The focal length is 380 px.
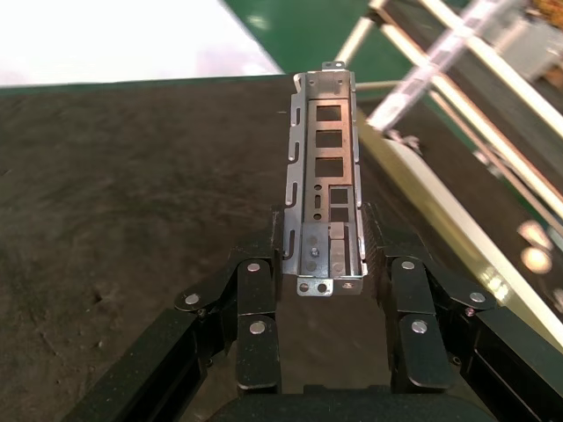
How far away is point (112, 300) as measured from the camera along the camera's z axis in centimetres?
21.3

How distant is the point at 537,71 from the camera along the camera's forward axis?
1.20m

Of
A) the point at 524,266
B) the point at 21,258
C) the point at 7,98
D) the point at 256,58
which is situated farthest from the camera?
the point at 524,266

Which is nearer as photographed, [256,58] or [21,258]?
[21,258]

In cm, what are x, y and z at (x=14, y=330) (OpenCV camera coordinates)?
(-12.8, 5.8, 18.9)

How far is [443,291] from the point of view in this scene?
109mm

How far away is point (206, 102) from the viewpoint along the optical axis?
0.35m

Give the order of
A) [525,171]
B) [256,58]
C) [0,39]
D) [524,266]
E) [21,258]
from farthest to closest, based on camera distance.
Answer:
1. [524,266]
2. [525,171]
3. [256,58]
4. [0,39]
5. [21,258]

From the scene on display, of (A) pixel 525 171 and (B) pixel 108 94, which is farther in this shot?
(A) pixel 525 171

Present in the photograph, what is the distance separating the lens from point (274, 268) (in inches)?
5.02

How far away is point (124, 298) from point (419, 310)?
0.569ft

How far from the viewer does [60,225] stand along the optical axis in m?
0.23

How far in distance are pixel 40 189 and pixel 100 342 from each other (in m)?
0.10

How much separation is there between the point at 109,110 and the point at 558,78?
1.61 m

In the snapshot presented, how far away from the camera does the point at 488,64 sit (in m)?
0.88

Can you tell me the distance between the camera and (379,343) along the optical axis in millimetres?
292

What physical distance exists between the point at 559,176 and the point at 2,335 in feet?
3.28

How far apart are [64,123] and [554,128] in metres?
0.95

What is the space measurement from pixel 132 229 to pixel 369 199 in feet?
0.75

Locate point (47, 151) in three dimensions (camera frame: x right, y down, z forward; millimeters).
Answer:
(-150, -38, 253)

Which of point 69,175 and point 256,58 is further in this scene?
point 256,58

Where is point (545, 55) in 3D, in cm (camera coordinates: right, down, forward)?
(83.2, -48.9, 115.8)

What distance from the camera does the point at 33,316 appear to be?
0.19m
